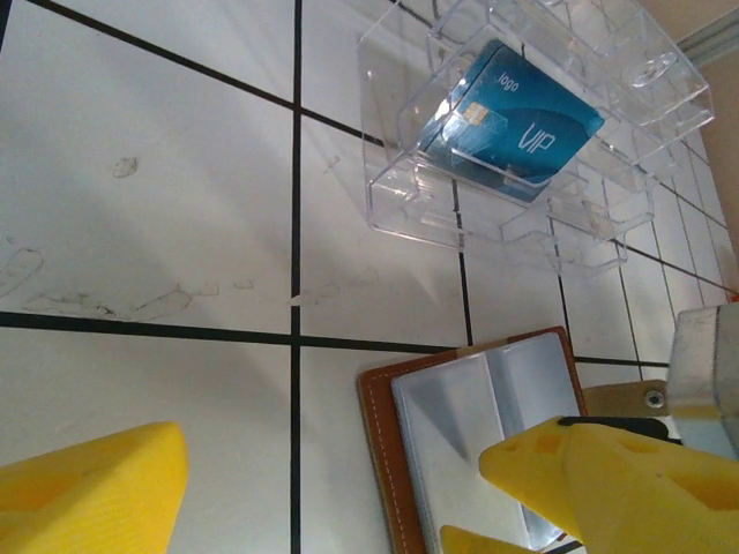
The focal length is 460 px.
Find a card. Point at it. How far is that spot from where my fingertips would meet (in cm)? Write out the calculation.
Where the fingertips would meet: pixel (374, 445), depth ≈ 9.4 cm
Card: pixel (520, 121), depth ≈ 19.9 cm
Forward = object depth - fingertip depth = 19.9 - 9.4 = 10.5 cm
Right of the fingertips ≈ 6.5 cm
Down from the fingertips ≈ -10.3 cm
Distance = sqrt(forward^2 + right^2 + down^2) = sqrt(10.5^2 + 6.5^2 + (-10.3)^2) = 16.1 cm
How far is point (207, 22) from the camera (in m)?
0.178
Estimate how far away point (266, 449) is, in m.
0.151
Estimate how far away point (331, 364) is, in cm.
17.6
